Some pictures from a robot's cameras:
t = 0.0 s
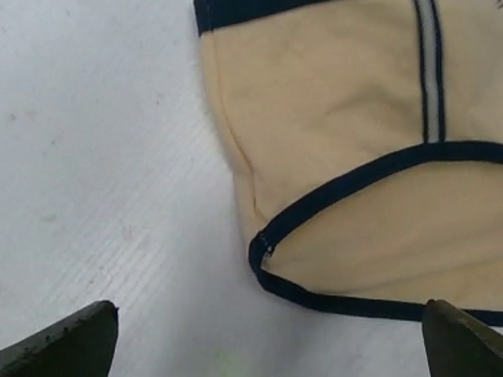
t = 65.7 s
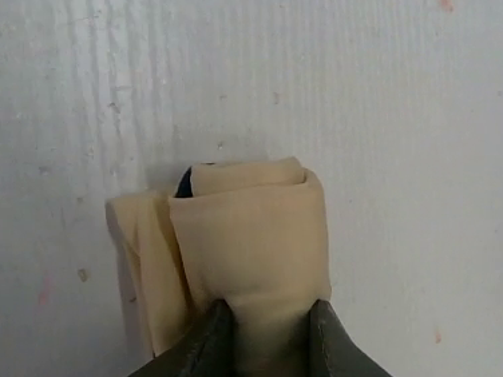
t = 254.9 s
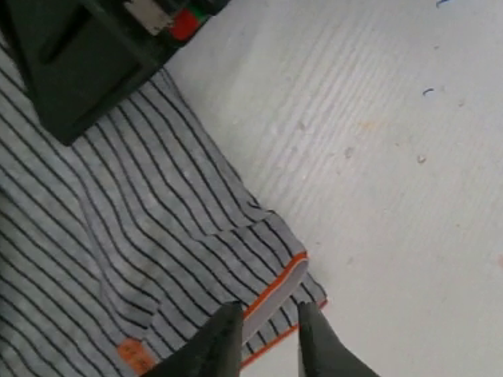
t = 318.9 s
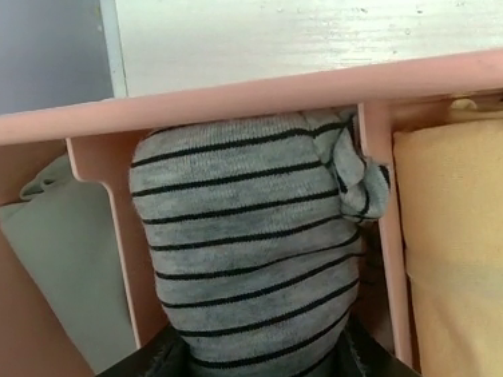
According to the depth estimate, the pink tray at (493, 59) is 74 mm from the camera.
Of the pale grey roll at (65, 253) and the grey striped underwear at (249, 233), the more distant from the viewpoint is the pale grey roll.
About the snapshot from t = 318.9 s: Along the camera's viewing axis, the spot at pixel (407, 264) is 135 mm out.
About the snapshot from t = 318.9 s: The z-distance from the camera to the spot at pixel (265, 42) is 171 mm.
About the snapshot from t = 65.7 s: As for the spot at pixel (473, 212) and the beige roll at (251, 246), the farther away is the spot at pixel (473, 212).
